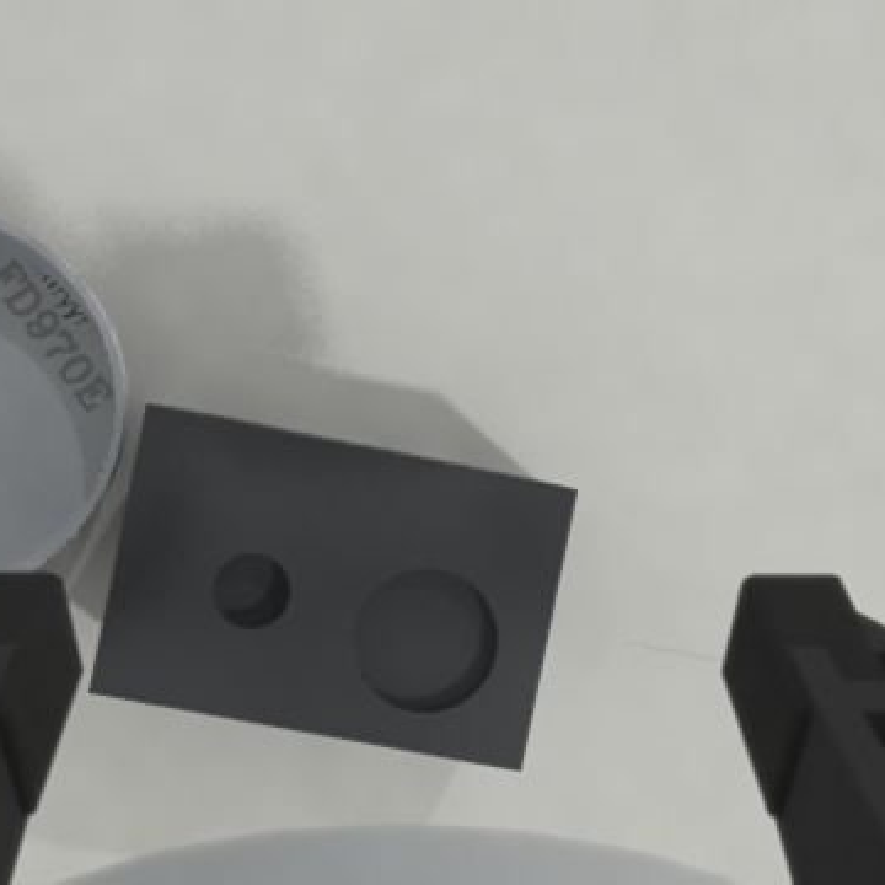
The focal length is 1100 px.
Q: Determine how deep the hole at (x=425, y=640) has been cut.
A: 0.4 centimeters
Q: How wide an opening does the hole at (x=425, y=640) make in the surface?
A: 2.5 centimeters
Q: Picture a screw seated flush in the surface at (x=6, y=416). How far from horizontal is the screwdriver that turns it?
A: 90°
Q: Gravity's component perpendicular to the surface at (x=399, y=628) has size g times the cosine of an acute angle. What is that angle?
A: 0°
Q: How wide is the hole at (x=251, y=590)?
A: 1.3 centimeters
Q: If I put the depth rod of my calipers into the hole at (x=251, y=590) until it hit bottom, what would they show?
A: 0.6 centimeters
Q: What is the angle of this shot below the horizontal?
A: 84°
